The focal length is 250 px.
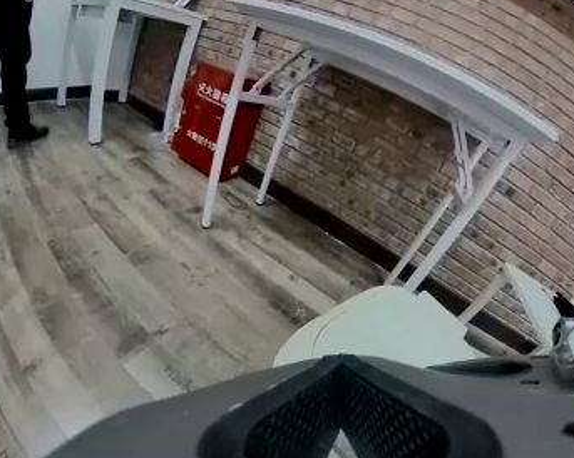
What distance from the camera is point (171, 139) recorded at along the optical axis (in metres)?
1.410

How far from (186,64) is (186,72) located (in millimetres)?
55

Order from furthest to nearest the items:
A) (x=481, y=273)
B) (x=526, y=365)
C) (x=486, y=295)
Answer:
1. (x=481, y=273)
2. (x=486, y=295)
3. (x=526, y=365)

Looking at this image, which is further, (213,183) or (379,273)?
(379,273)

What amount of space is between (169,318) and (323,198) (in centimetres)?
84.0

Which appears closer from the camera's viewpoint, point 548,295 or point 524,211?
point 548,295

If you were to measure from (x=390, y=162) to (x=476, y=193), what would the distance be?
0.550m

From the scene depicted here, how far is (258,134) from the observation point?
1.272 meters

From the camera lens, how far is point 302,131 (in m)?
1.145

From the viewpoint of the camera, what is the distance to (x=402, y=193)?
3.260 ft

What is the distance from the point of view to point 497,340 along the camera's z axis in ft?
3.026

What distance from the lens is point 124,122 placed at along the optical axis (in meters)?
1.502

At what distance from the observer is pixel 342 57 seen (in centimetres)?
66.3

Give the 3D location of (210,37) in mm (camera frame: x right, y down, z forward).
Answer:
(-480, -1088, 1242)

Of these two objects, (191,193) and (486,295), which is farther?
(191,193)

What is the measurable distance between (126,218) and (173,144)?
2.199 feet

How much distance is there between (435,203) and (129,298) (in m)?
1.125

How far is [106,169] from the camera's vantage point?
1.041 metres

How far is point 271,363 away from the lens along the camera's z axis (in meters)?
0.612

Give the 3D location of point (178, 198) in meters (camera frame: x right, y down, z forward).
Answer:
(-0.467, -0.130, 1.061)

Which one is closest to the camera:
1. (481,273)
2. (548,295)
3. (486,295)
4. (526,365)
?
(526,365)

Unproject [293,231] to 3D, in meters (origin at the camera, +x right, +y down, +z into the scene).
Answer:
(0.029, 0.012, 1.146)

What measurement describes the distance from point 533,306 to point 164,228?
45.03 inches
